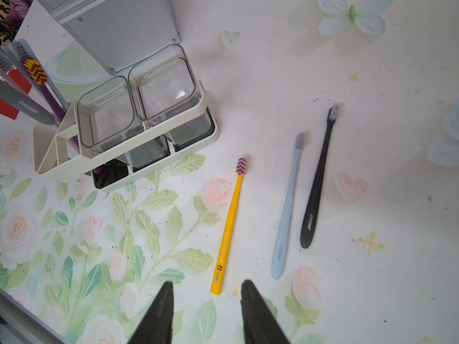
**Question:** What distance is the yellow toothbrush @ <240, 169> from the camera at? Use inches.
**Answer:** 11.3 inches

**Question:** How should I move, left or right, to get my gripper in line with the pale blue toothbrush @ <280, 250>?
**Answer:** right

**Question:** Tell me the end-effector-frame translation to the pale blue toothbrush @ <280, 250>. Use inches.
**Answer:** 3.7 inches right, 4.3 inches down, 5.1 inches forward

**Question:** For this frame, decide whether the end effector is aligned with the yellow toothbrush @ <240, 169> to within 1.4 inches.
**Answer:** no

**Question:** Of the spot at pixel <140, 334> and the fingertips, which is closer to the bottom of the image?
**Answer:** the spot at pixel <140, 334>

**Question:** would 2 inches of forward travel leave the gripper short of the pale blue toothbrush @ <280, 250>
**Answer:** yes

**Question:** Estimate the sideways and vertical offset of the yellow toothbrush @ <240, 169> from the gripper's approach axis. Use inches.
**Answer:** 1.8 inches right, 1.4 inches down

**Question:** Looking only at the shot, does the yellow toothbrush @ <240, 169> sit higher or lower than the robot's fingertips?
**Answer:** higher

